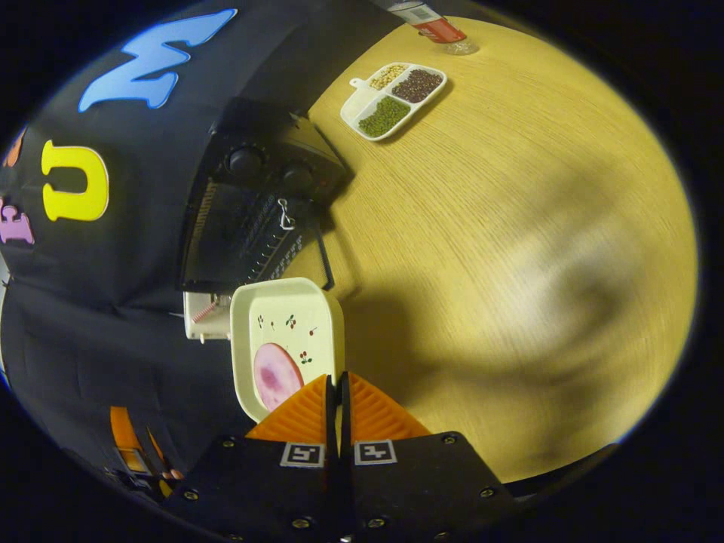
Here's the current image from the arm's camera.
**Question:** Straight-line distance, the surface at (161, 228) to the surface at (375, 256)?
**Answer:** 73.0cm

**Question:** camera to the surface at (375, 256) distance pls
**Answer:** 25.7cm

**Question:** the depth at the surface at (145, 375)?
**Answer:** 72.7cm

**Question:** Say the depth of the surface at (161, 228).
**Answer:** 56.1cm

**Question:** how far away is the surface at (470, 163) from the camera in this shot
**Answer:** 17.8cm

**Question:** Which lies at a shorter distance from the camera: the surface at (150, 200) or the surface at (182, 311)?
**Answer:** the surface at (150, 200)

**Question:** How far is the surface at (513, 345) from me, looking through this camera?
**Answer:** 14.3cm

